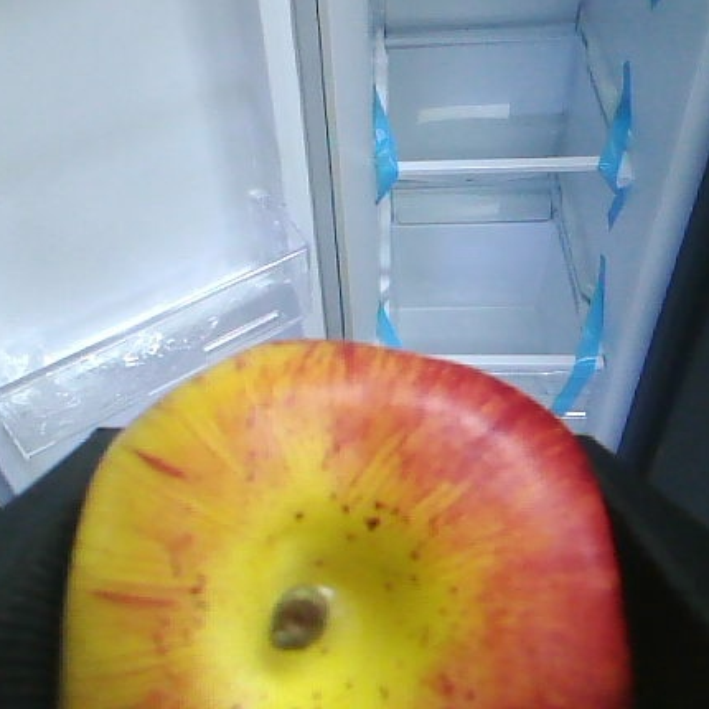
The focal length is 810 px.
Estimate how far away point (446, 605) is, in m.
0.085
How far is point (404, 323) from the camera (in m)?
1.351
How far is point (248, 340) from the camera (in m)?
0.718
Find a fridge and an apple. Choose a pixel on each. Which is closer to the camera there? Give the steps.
Fridge: at (482, 83), depth: about 126.4 cm
Apple: at (347, 495), depth: about 8.9 cm
Compare the depths: 8.9 < 126.4
Closer: apple
